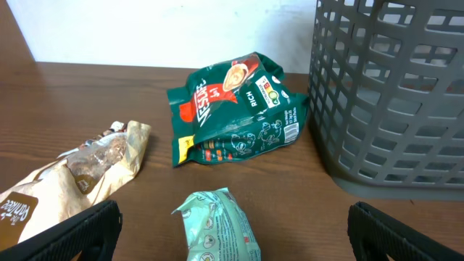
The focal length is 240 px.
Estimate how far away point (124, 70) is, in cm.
59.0
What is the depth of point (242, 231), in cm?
21.7
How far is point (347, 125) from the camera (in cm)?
24.6
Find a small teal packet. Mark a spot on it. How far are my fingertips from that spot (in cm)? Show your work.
Where the fingertips would meet: pixel (231, 214), depth ≈ 9.5 cm
Small teal packet: pixel (221, 240), depth ≈ 20.1 cm
Forward = object depth - fingertip depth = 20.1 - 9.5 = 10.6 cm
Right of the fingertips ≈ -0.9 cm
Down from the fingertips ≈ 6.0 cm
Total distance = √(forward² + right² + down²) = √(10.6² + (-0.9)² + 6.0²) = 12.2 cm
